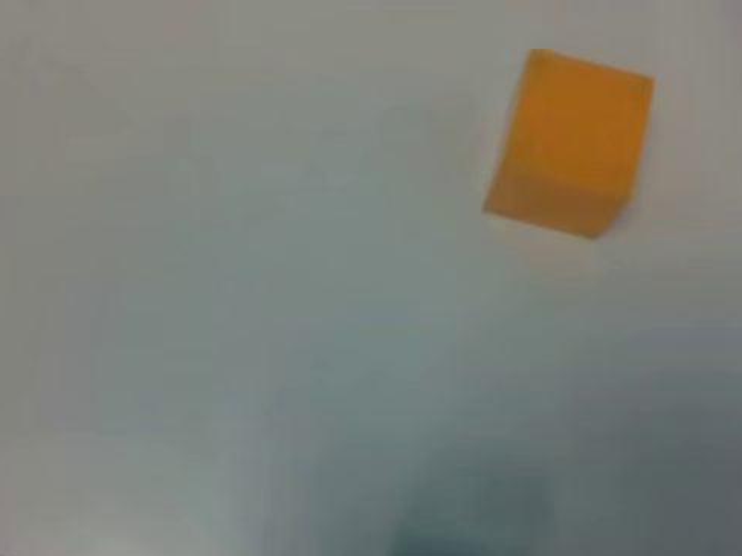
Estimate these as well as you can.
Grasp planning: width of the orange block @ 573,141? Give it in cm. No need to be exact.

Around 4 cm

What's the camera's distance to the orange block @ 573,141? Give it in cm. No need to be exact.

Around 28 cm

